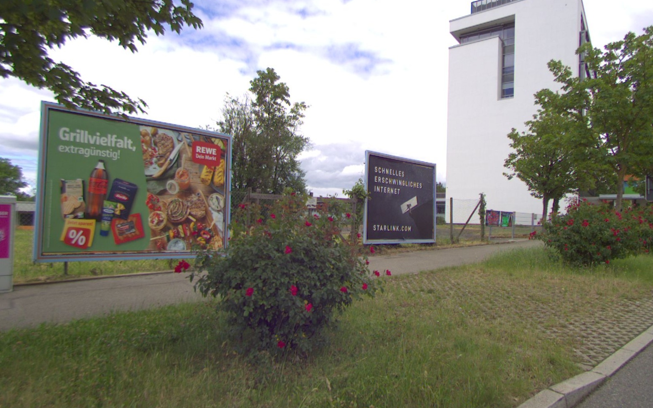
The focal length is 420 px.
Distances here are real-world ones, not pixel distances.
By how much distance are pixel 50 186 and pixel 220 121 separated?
28.6m

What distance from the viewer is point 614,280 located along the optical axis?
834 cm

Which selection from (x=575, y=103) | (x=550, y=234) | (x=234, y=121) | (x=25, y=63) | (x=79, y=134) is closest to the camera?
(x=25, y=63)

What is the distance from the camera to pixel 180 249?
9.17 m

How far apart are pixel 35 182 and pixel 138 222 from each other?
1894 mm

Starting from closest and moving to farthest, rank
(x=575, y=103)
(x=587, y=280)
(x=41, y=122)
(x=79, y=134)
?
1. (x=41, y=122)
2. (x=79, y=134)
3. (x=587, y=280)
4. (x=575, y=103)

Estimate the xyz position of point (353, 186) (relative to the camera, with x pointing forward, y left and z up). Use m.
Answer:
(12.75, -0.84, 0.50)

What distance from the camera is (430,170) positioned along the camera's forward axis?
15234 millimetres

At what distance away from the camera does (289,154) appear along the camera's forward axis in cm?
4027

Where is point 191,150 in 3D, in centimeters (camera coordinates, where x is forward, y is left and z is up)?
(941, 303, 116)

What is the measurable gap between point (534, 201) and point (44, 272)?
45.1 meters

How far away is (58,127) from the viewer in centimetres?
774

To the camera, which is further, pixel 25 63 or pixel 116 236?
pixel 116 236

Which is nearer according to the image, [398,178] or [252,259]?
[252,259]

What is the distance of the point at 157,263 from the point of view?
31.5 feet

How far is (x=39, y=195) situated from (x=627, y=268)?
12.1 m

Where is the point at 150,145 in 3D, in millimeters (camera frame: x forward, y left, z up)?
(8844, 3722, 1182)

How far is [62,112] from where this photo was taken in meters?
7.76

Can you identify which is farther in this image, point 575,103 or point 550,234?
point 575,103

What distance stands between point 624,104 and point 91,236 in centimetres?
1451

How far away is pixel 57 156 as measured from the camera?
7.73m

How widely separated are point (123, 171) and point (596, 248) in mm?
10651

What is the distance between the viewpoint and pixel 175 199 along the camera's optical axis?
30.0 feet
